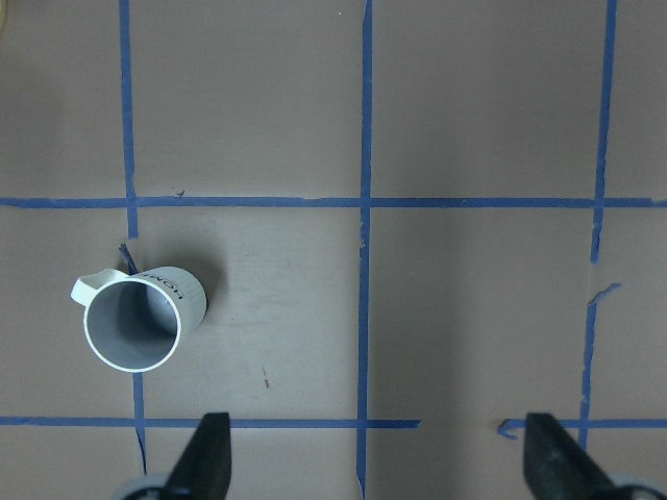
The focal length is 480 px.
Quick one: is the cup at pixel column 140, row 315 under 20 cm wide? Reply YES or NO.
YES.
